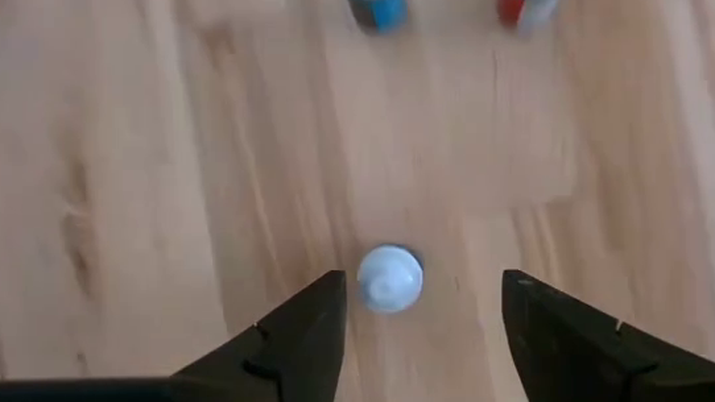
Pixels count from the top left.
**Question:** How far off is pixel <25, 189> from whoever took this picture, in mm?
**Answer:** 171

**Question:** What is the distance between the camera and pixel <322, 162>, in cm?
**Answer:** 15.2

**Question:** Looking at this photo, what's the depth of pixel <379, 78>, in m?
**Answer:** 0.151

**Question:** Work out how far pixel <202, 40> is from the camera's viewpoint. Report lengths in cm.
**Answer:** 16.4

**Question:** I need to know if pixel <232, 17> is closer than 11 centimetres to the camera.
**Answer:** no

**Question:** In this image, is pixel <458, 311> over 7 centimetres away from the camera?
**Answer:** yes

